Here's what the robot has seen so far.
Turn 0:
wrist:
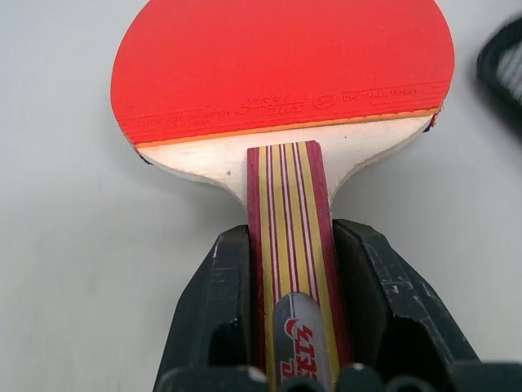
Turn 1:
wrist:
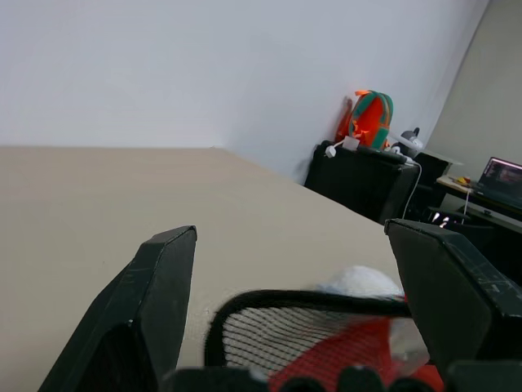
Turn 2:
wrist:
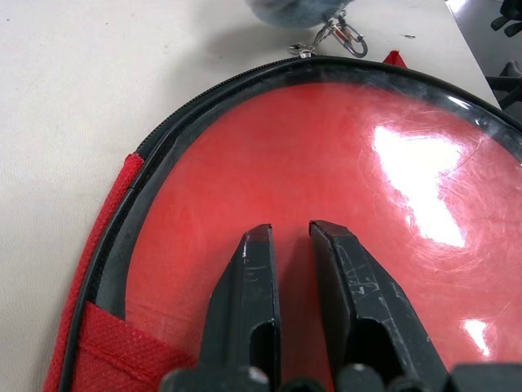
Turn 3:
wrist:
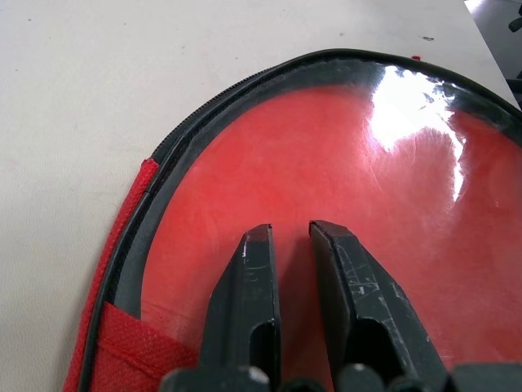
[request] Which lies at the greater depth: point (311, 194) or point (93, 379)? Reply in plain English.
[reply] Looks like point (311, 194).
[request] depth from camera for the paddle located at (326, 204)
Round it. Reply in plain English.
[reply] It's roughly 12 centimeters from the lens.
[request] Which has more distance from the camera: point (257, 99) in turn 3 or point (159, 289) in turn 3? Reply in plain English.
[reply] Point (257, 99) in turn 3 is deeper.
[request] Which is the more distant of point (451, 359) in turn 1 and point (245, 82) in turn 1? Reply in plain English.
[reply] Point (245, 82) in turn 1, it's more distant.
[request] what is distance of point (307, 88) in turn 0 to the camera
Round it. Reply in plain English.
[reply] Close to 12 centimeters.
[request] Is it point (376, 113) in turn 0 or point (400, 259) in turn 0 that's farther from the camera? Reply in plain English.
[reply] Farther: point (376, 113) in turn 0
